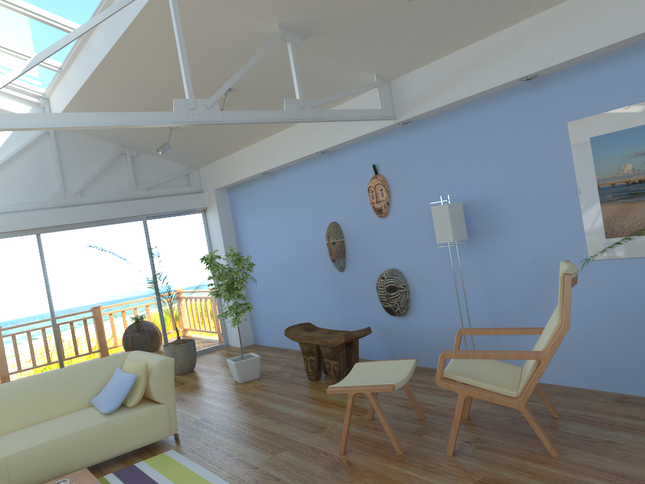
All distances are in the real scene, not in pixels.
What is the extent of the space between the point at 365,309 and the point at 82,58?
3742 millimetres

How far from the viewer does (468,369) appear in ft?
11.3

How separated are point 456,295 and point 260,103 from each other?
262 cm

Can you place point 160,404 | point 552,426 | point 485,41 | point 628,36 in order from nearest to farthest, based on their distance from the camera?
point 628,36 → point 552,426 → point 485,41 → point 160,404

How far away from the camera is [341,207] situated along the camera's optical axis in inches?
228

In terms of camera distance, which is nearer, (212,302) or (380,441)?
(380,441)

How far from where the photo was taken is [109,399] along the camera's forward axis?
411 centimetres

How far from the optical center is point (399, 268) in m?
5.26

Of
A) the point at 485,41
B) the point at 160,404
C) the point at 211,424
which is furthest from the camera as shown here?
the point at 211,424

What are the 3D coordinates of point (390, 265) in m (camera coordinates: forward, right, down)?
(5.35, 0.65, 0.23)

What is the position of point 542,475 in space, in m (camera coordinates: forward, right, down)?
(2.84, 1.12, 1.19)

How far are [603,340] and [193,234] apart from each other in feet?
18.3

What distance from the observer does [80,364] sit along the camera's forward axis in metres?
4.65

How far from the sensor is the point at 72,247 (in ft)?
22.5

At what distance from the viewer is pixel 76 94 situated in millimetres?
5851

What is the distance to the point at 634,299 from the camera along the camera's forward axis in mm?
3576

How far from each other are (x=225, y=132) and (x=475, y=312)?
136 inches

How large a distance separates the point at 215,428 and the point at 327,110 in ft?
8.70

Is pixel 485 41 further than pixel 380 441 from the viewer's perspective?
Yes

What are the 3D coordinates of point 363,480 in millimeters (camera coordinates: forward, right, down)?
(3120, 227, 1332)

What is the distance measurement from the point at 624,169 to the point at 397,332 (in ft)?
8.53

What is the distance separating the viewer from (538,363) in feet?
10.1

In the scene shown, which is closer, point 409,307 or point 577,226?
point 577,226
